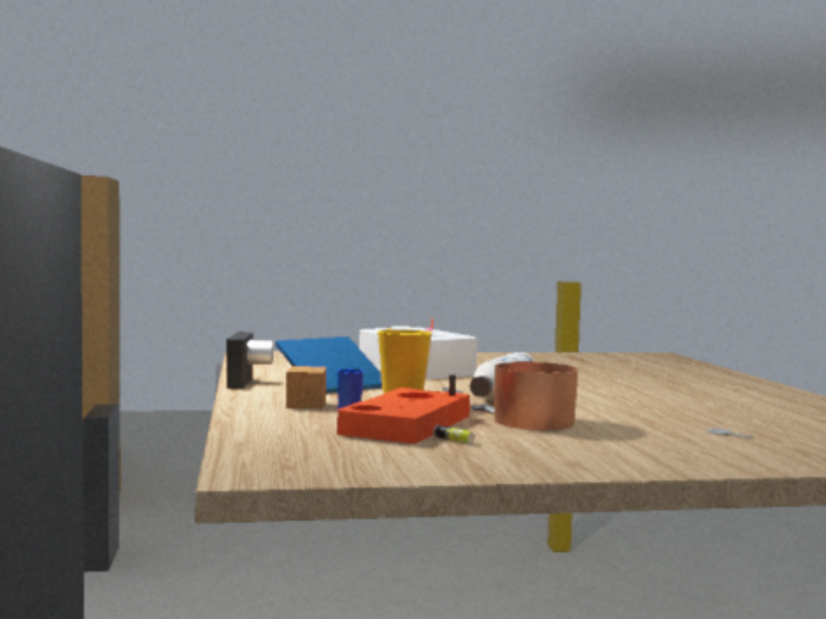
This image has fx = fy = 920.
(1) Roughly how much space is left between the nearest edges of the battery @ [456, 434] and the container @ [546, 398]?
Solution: 10cm
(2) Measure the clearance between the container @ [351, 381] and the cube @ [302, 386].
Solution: 3cm
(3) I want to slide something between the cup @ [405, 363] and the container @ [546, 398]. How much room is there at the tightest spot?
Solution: 11cm
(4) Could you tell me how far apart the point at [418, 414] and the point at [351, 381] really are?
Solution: 15cm
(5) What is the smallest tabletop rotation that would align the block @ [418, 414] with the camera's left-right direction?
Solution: 67°
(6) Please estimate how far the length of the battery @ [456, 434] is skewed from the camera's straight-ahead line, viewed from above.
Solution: 50°
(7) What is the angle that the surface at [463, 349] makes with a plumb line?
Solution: 0°
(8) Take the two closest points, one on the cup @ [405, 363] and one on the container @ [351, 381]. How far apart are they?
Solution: 6cm
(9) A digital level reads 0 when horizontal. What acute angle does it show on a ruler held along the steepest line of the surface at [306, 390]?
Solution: 90°
